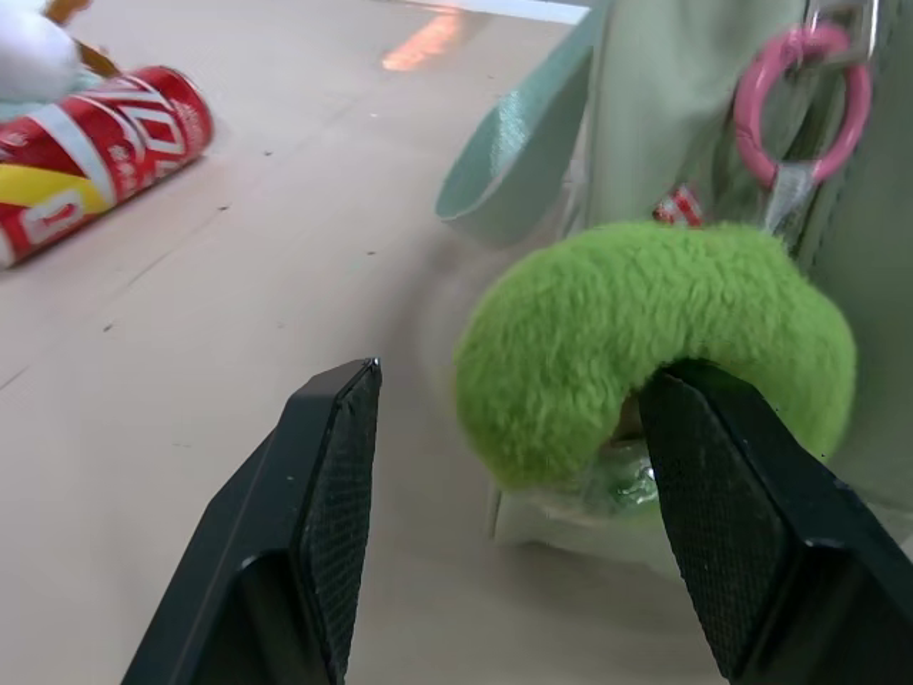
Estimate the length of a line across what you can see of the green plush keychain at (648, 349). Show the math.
True span ~ 6.3 cm
Edge pixels: (456, 369), (851, 330)
Apparent span = sqrt((851 - 456)**2 + (369 - 330)**2) = 397 px
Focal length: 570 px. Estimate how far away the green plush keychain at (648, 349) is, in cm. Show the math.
Depth = focal length * true span / apparent span = 570 * 6.3 / 397 = 9.0 cm
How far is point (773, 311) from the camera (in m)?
0.084
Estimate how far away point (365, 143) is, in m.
0.379
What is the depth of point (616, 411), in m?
0.089
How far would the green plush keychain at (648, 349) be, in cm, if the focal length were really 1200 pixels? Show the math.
Depth = focal length * true span / apparent span = 1200 * 6.3 / 397 = 19.0 cm
